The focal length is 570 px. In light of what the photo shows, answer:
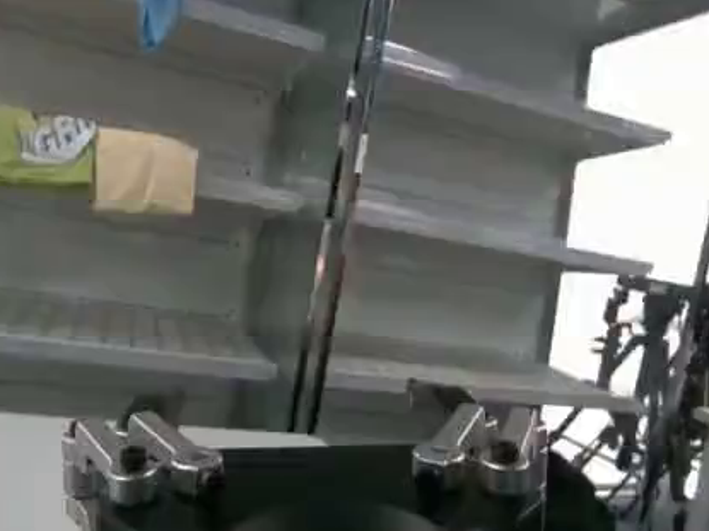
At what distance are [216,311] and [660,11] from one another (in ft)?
4.61

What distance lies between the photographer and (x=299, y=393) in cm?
110.2

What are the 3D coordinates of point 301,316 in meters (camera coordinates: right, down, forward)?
(-0.110, 0.104, 1.140)

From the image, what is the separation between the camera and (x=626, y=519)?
1529mm

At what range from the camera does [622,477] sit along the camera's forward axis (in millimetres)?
1682

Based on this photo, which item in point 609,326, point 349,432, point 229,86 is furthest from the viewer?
point 609,326

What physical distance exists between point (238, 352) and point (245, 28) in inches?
26.98

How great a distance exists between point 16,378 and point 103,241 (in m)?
0.40

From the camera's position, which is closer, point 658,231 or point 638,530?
point 638,530

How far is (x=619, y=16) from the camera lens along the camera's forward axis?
158.9 cm

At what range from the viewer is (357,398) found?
1627 mm

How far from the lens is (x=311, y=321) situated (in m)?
1.10

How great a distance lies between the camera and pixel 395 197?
165.2 cm

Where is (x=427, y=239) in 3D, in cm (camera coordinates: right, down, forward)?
(20.7, -7.4, 169.4)

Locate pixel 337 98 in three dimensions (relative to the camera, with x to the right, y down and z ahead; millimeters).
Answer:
(-37, -325, 1114)

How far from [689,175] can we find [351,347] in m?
1.04

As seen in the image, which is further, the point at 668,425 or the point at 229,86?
the point at 668,425

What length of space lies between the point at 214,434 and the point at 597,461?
60.35 inches

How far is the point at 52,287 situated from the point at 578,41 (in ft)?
4.91

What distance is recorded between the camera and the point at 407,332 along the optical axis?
66.97 inches

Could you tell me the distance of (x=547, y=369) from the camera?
175.2 cm

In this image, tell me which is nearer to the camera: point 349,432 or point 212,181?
point 212,181

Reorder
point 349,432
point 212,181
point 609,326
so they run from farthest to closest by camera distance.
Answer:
point 609,326
point 349,432
point 212,181
